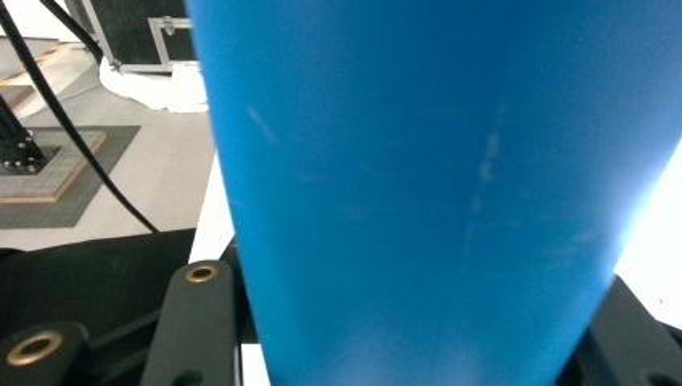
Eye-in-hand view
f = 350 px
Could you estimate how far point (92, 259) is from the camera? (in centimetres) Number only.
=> 34.7
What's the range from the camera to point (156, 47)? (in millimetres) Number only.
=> 1836
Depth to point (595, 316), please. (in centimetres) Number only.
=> 6.9
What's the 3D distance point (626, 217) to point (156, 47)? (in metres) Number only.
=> 2.194
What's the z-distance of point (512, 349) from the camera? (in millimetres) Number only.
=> 61
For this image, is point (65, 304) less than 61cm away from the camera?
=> Yes.
